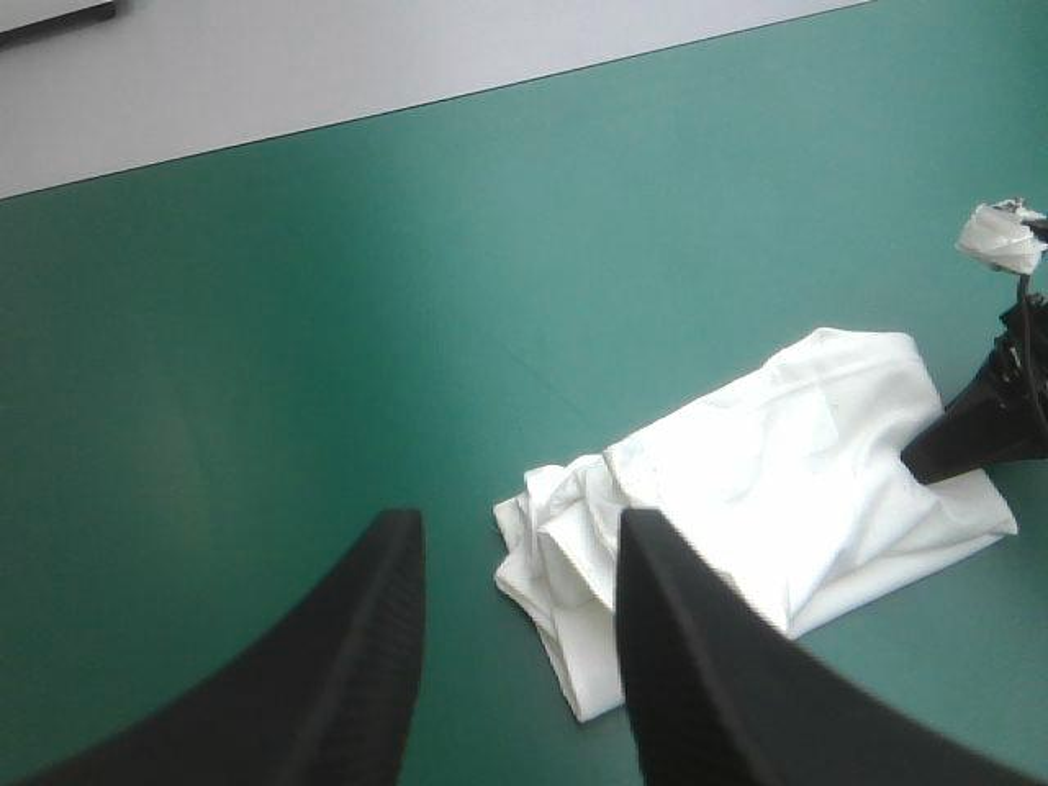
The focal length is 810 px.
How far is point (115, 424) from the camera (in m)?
0.516
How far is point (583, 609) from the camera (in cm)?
44.1
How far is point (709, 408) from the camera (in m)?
0.495
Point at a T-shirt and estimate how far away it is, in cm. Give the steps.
Position in the image: (772, 477)
Edge pixels: (683, 406), (798, 636)
Size in the image = √((798 - 683)² + (636 - 406)²) = 257 px
Real size ≈ 14.1 cm
Distance = focal length × real size / size in the image = 810 × 14.1 / 257 = 44.4 cm
